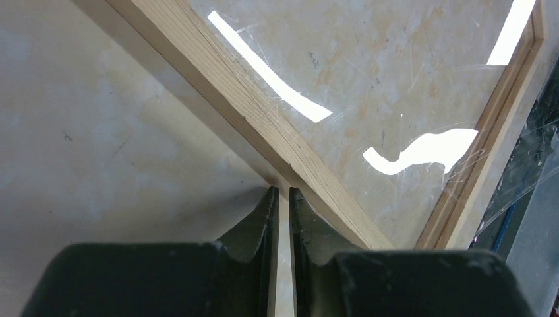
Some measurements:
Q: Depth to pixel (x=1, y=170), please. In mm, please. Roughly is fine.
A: 91 millimeters
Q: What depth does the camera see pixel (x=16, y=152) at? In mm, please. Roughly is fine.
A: 92 millimeters
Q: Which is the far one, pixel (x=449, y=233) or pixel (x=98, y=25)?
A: pixel (x=449, y=233)
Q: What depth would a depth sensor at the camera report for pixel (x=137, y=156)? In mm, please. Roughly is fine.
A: 113 millimeters
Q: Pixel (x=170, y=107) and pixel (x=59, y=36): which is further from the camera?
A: pixel (x=170, y=107)
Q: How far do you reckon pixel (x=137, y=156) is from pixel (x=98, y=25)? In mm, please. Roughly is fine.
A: 49 millimeters
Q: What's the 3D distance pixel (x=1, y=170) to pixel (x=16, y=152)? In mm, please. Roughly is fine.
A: 7 millimeters
